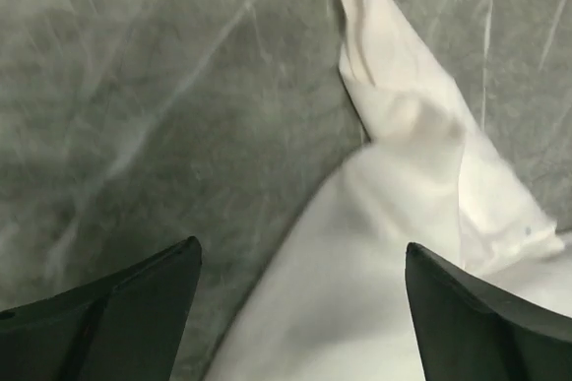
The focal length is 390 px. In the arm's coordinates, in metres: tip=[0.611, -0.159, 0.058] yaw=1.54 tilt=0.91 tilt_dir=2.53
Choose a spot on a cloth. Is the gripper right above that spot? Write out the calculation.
Cloth: at (440, 189)
Spot straight below the gripper: (266, 236)
Error right in the picture ≈ 0.091 m
Error up in the picture ≈ 0.018 m
Picture right, in the arm's axes = (cos(yaw), sin(yaw)) = (cos(1.54), sin(1.54)) = (0.031, 1.000)
Picture up, in the arm's axes = (-sin(yaw), cos(yaw)) = (-1.000, 0.031)
Move = error right × picture right + error up × picture up = 0.091 × (0.031, 1.000) + 0.018 × (-1.000, 0.031) = (-0.015, 0.092) m
Goal = tip + move = (0.611, -0.159) + (-0.015, 0.092) = (0.596, -0.067) m
Length of the move = √((-0.015)² + 0.092²) = 0.093 m
Lined up (within 0.02 m)? 0.093 ≥ 0.02, so no
